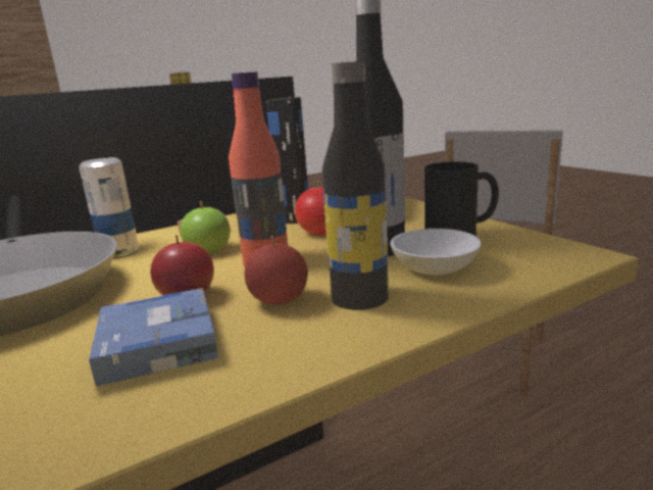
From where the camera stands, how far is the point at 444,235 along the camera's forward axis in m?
0.601

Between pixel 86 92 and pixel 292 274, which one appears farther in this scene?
pixel 86 92

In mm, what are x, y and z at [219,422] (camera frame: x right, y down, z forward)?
(-74, 122, 337)

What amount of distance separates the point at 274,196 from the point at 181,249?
0.131m

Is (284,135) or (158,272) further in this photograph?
(284,135)

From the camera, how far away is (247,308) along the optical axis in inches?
19.80

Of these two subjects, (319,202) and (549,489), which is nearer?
(319,202)

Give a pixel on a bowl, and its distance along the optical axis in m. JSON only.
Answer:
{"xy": [435, 247], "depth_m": 0.602}

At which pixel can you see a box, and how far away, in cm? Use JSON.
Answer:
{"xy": [151, 337], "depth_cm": 40.6}

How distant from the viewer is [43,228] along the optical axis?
39.46 inches

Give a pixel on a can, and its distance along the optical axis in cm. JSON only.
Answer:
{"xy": [109, 203], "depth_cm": 65.5}

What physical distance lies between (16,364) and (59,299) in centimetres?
8.8

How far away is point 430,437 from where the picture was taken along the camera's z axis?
4.999 feet

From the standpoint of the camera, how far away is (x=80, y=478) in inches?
11.68

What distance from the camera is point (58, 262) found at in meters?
0.654

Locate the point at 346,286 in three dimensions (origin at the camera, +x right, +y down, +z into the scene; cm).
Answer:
(2.0, 4.0, 47.7)

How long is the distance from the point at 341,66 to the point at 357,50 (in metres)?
0.161

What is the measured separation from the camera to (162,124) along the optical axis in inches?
42.13

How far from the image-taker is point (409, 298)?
1.639 ft

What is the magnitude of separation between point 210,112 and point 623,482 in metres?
1.437
